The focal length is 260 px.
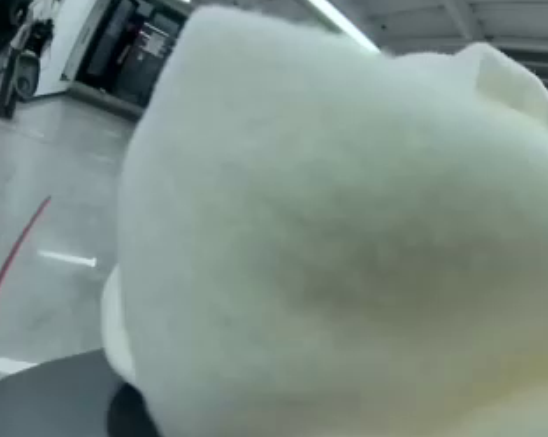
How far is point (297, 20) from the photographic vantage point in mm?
3734

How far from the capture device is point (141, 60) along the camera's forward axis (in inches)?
213.63

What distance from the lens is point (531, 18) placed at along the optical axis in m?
1.145

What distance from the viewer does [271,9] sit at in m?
3.759

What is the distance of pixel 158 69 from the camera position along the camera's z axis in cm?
564.7

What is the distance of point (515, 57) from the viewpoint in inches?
61.24

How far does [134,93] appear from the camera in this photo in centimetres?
575.9

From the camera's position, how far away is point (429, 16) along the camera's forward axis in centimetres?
200.3
